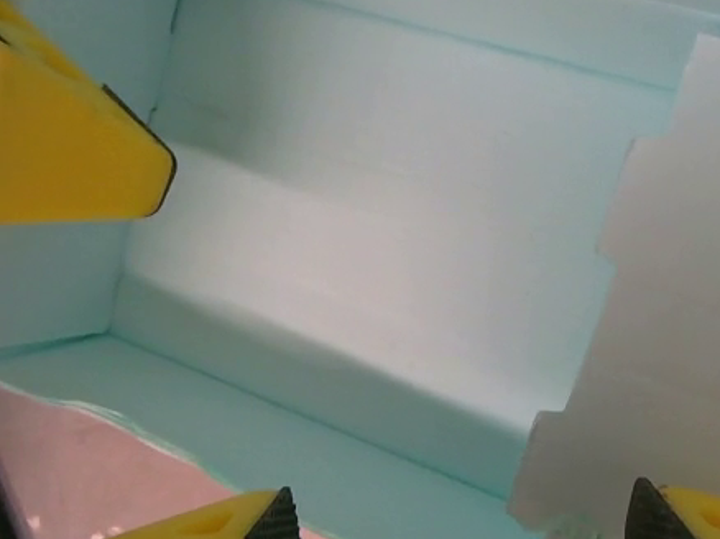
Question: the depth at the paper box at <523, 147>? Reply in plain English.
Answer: Somewhere near 5.6 inches.

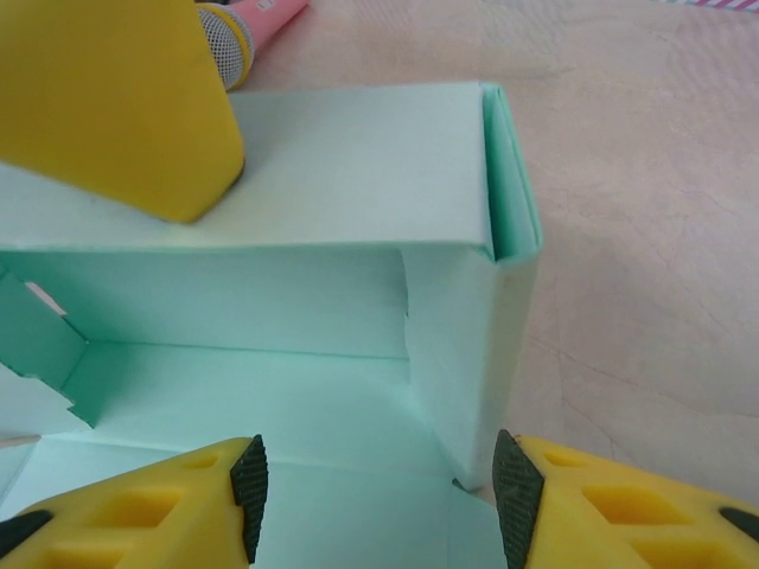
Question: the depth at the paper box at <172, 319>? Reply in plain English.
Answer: Somewhere near 6.2 inches.

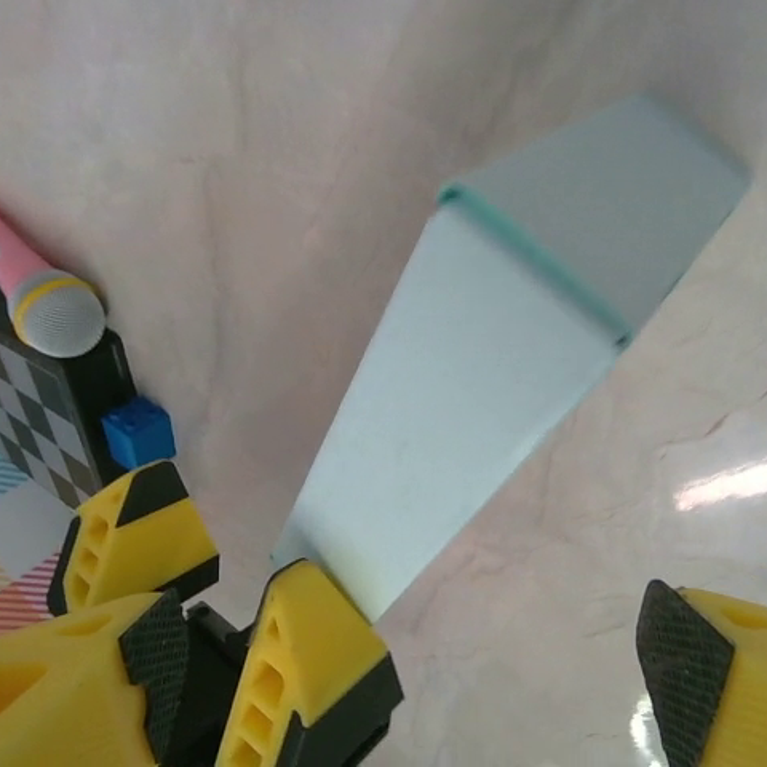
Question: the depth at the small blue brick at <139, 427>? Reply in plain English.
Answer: Somewhere near 16.5 inches.

